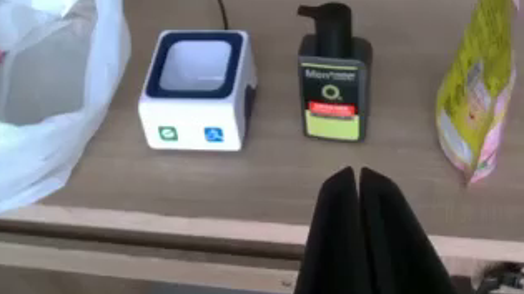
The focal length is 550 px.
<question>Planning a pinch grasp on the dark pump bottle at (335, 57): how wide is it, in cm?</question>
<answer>6.2</answer>
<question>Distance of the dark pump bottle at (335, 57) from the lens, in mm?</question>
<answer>468</answer>
